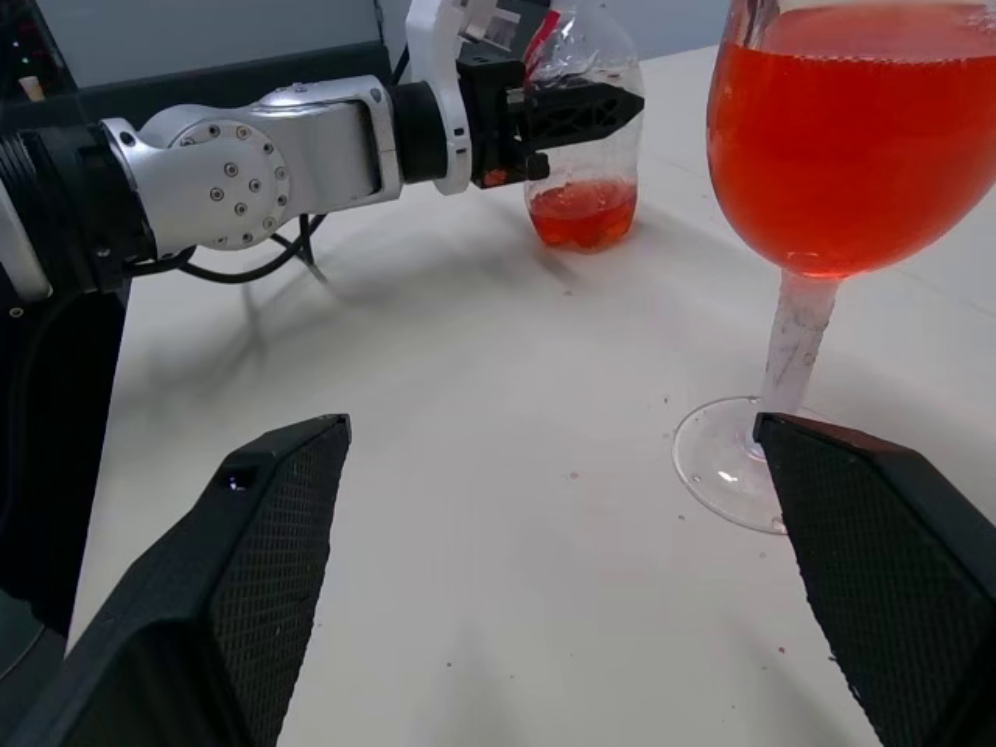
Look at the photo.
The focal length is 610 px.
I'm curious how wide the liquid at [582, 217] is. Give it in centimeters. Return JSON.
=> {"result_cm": 4}
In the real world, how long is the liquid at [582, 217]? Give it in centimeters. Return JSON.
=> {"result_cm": 6}
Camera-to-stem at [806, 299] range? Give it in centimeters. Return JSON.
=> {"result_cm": 18}
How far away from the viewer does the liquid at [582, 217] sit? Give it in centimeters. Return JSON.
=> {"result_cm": 37}
